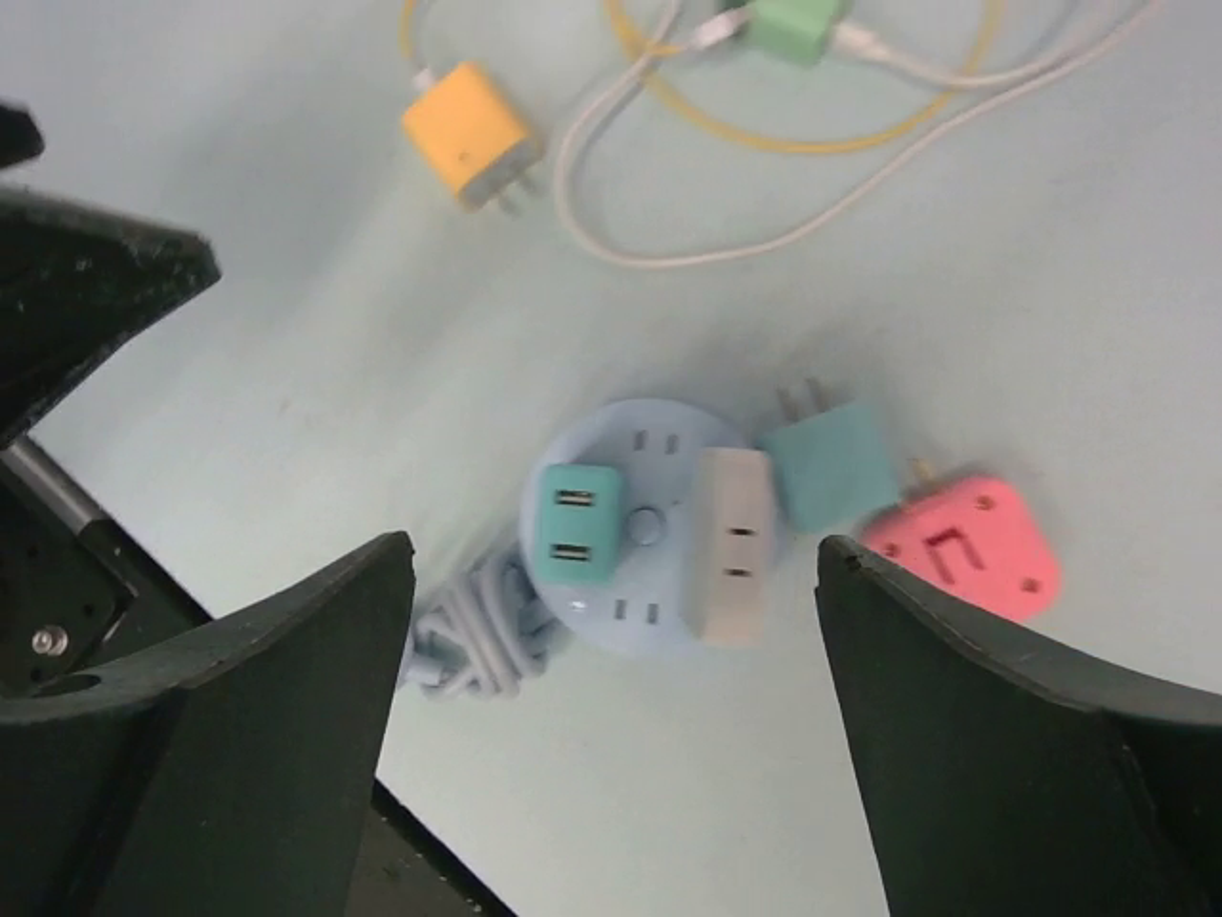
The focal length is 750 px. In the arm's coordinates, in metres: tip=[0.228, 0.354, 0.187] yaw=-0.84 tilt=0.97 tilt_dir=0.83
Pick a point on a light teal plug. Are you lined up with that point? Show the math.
Light teal plug: at (579, 516)
Going straight down, the gripper lands at: (670, 533)
Error right in the picture: about -0.027 m
Error up in the picture: about 0.006 m
Picture right, in the arm's axes = (cos(yaw), sin(yaw)) = (cos(-0.84), sin(-0.84)) = (0.667, -0.745)
Picture up, in the arm's axes = (-sin(yaw), cos(yaw)) = (0.745, 0.667)
Move = error right * picture right + error up * picture up = -0.027 * (0.667, -0.745) + 0.006 * (0.745, 0.667) = (-0.014, 0.024) m
Goal = tip + move = (0.228, 0.354) + (-0.014, 0.024) = (0.214, 0.378) m
Distance to move = sqrt((-0.014)^2 + 0.024^2) = 0.028 m
Lined up (within 0.02 m)? 0.028 >= 0.02, so no
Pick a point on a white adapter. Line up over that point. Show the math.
White adapter: at (732, 497)
Going straight down, the gripper lands at: (670, 533)
Error right in the picture: about 0.023 m
Error up in the picture: about 0.011 m
Picture right, in the arm's axes = (cos(yaw), sin(yaw)) = (cos(-0.84), sin(-0.84)) = (0.667, -0.745)
Picture up, in the arm's axes = (-sin(yaw), cos(yaw)) = (0.745, 0.667)
Move = error right * picture right + error up * picture up = 0.023 * (0.667, -0.745) + 0.011 * (0.745, 0.667) = (0.024, -0.010) m
Goal = tip + move = (0.228, 0.354) + (0.024, -0.010) = (0.252, 0.344) m
Distance to move = sqrt(0.024^2 + (-0.010)^2) = 0.026 m
Lined up already (within 0.02 m)? 0.026 >= 0.02, so no
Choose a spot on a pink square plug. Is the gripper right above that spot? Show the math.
Pink square plug: at (969, 535)
Going straight down, the gripper lands at: (670, 533)
Error right in the picture: about 0.114 m
Error up in the picture: about -0.002 m
Picture right, in the arm's axes = (cos(yaw), sin(yaw)) = (cos(-0.84), sin(-0.84)) = (0.667, -0.745)
Picture up, in the arm's axes = (-sin(yaw), cos(yaw)) = (0.745, 0.667)
Move = error right * picture right + error up * picture up = 0.114 * (0.667, -0.745) + (-0.002) * (0.745, 0.667) = (0.075, -0.086) m
Goal = tip + move = (0.228, 0.354) + (0.075, -0.086) = (0.303, 0.268) m
Distance to move = sqrt(0.075^2 + (-0.086)^2) = 0.114 m
Lined up (within 0.02 m)? 0.114 >= 0.02, so no
